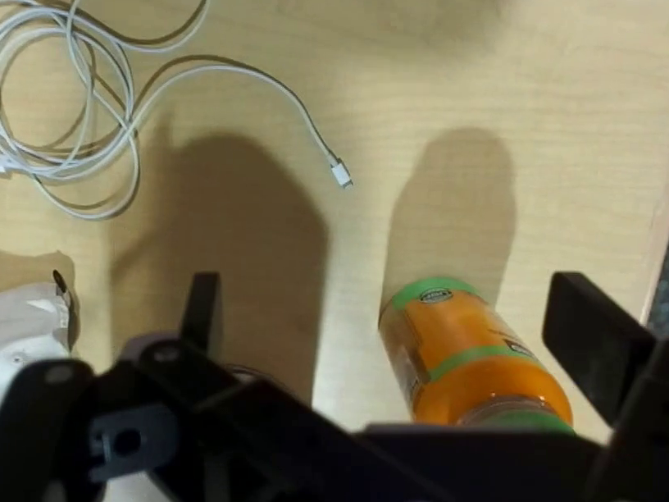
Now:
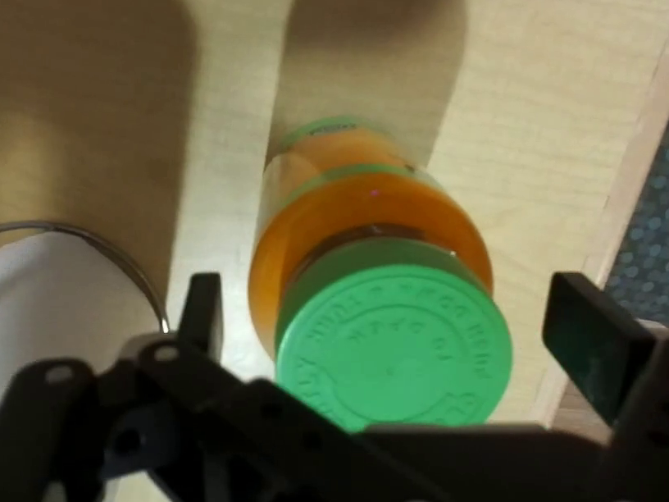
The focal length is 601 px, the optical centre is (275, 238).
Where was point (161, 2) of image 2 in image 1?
[303, 213]
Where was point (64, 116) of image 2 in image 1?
[235, 293]
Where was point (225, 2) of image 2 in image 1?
[347, 209]
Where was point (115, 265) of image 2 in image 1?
hidden
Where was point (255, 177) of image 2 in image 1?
[372, 321]
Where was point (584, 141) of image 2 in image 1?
[606, 276]
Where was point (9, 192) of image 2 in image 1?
hidden
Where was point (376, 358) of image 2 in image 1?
hidden
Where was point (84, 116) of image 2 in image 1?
[249, 291]
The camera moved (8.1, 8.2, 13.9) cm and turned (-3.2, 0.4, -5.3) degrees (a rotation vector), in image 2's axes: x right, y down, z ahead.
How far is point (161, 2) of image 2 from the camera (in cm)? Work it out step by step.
Match in image 1: (303, 213)
Lens distortion: small
Corrected for the turn = (303, 213) rotated by (3.2, -0.4, 5.3) degrees = (303, 182)
Disparity in y = 182 - 2 = 180 px
Pixels from centre = 182 - 238 = -56 px
Depth = (focal length · move down - pixels from centre · move ahead) / disparity = (601 · 8.2 - (-56) · 13.9) / 180 = (4928.2 - (-778.4)) / 180 = 5706.6 / 180 = 31.7 cm
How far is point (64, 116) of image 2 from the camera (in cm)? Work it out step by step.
Match in image 1: (235, 293)
Lens distortion: small
Corrected for the turn = (235, 293) rotated by (3.2, -0.4, 5.3) degrees = (228, 255)
Disparity in x = 228 - 64 = 164 px
Pixels from centre = 228 - 275 = -47 px
Depth = (focal length · move right - pixels from centre · move ahead) / disparity = (601 · 8.1 - (-47) · 13.9) / 164 = (4868.1 - (-653.3)) / 164 = 5521.4 / 164 = 33.7 cm
